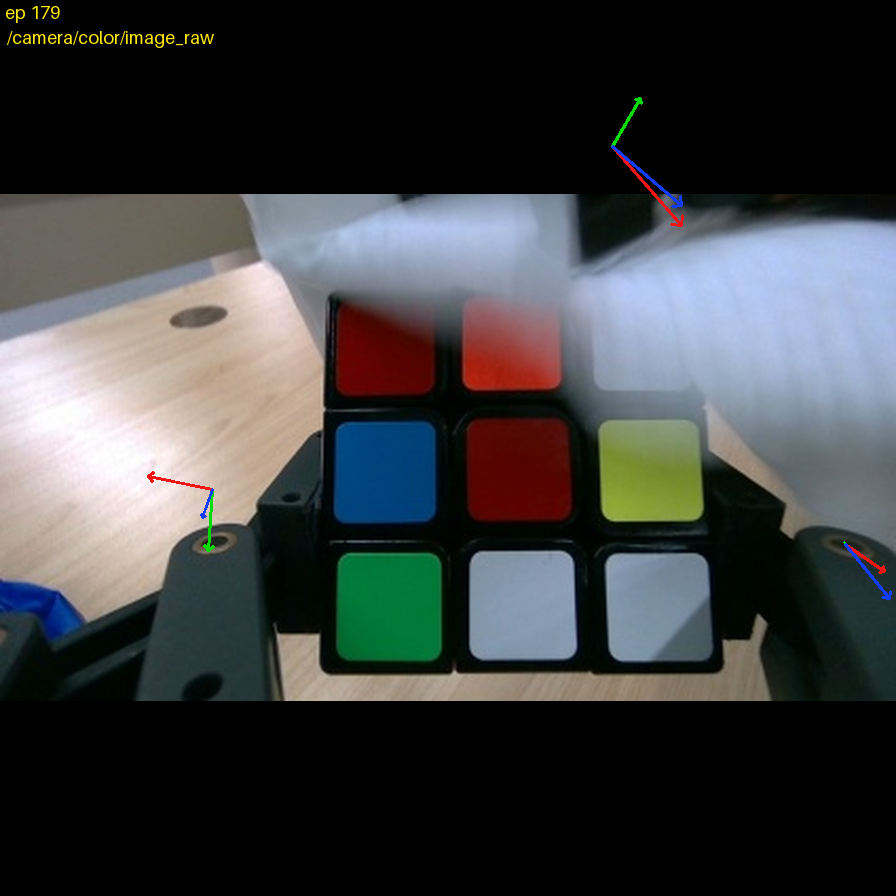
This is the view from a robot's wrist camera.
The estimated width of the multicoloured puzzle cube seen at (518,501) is 5.9 cm.
